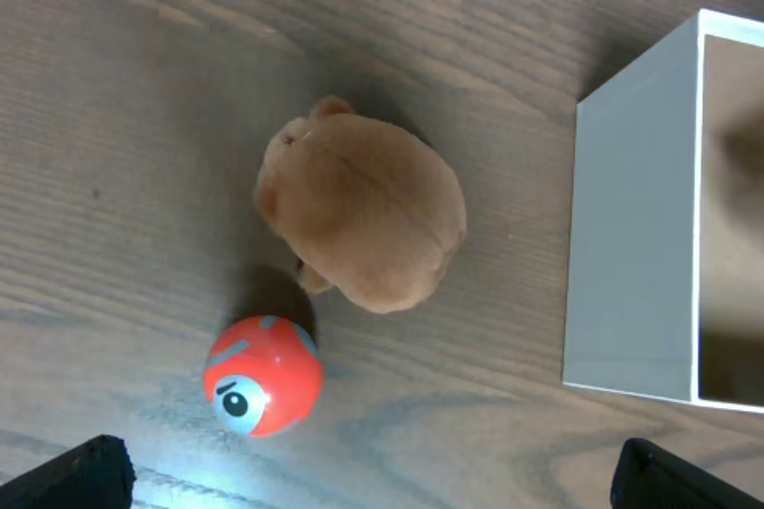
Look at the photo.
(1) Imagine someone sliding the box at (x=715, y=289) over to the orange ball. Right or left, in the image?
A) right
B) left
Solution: B
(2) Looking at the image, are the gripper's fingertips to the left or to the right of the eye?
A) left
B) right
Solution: B
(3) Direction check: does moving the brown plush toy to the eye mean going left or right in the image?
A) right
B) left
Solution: B
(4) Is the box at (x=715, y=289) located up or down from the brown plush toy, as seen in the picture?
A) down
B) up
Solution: A
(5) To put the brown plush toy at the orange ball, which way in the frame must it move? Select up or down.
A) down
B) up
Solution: A
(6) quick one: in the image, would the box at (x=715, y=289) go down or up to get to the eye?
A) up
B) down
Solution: B
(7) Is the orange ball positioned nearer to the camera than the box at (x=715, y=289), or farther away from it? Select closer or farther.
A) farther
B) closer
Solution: B
